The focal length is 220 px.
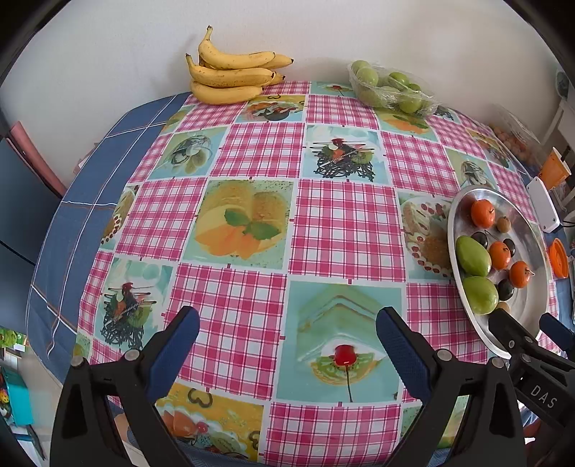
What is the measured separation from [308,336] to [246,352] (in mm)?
59

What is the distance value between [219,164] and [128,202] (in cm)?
16.1

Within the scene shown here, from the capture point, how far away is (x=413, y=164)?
0.272 m

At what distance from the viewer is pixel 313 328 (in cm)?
19.2

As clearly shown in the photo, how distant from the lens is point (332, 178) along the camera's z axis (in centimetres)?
26.5

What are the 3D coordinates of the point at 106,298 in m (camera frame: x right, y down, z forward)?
(-0.235, 0.067, 0.212)

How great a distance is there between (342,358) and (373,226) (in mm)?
144

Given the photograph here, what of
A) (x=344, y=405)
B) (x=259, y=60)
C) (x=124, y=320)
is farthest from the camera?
(x=259, y=60)

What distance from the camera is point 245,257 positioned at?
22.8 cm

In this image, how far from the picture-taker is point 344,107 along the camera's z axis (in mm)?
345

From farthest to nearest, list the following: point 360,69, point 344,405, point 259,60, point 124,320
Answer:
point 259,60 → point 360,69 → point 124,320 → point 344,405

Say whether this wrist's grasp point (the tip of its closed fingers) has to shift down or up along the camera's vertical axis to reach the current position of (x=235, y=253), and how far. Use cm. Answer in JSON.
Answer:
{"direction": "up", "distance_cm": 2.8}

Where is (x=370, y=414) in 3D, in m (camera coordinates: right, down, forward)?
(0.077, 0.154, 0.149)

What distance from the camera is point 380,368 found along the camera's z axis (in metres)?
0.169

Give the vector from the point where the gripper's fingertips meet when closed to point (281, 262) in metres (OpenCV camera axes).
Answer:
(-0.004, -0.019, 0.092)

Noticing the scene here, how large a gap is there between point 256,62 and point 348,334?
18.86 inches

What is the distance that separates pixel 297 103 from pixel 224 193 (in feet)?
0.791

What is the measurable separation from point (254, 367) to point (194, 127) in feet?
1.302

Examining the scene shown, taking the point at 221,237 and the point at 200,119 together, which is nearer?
the point at 221,237

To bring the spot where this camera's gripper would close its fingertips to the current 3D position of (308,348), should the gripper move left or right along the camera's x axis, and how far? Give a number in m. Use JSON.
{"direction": "right", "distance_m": 0.020}

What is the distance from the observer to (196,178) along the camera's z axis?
28.1cm

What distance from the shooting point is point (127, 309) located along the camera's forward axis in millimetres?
206

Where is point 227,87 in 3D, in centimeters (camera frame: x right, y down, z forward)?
(-12.1, -32.7, 35.4)

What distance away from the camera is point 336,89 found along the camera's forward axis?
380 mm

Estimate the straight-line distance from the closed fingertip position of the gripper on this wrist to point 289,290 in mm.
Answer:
79

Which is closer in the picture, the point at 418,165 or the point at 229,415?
the point at 229,415
